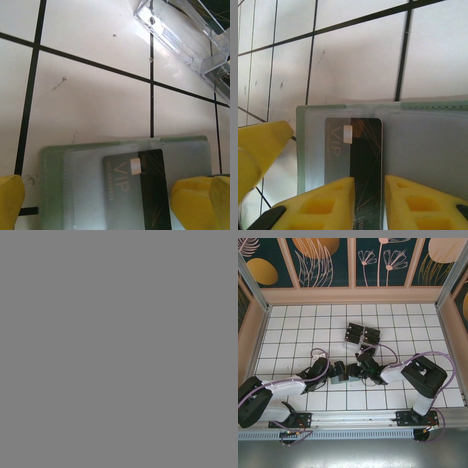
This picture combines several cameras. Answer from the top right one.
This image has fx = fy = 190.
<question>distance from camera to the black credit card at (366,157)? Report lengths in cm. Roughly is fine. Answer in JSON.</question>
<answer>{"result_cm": 11}</answer>
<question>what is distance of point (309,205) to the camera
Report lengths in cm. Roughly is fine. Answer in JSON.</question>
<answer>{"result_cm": 7}</answer>
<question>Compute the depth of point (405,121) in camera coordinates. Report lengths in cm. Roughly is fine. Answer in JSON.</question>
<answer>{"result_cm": 9}</answer>
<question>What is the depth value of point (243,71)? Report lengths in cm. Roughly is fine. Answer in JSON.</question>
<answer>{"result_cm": 36}</answer>
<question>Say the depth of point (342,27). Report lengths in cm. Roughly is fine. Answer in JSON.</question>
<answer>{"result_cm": 14}</answer>
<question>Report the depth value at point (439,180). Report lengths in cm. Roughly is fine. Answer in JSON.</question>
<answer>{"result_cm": 8}</answer>
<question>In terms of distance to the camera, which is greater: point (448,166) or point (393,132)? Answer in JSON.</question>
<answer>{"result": "point (393,132)"}</answer>
